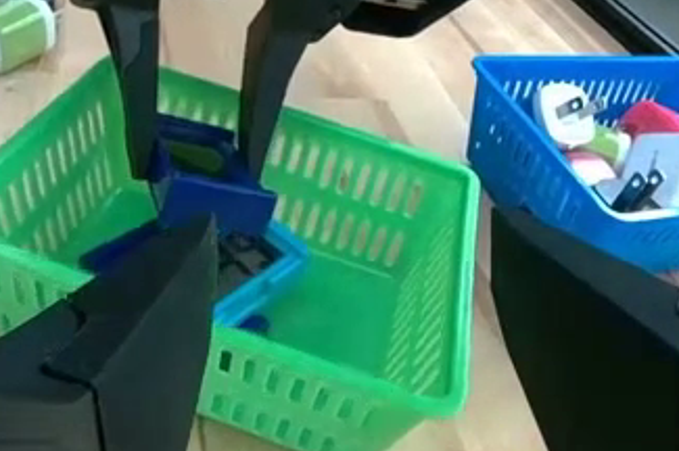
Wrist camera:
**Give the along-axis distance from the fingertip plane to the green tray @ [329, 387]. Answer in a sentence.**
The approach-axis offset between the TCP and the green tray @ [329, 387] is 0.045 m.

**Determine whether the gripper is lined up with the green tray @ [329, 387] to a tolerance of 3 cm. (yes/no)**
no

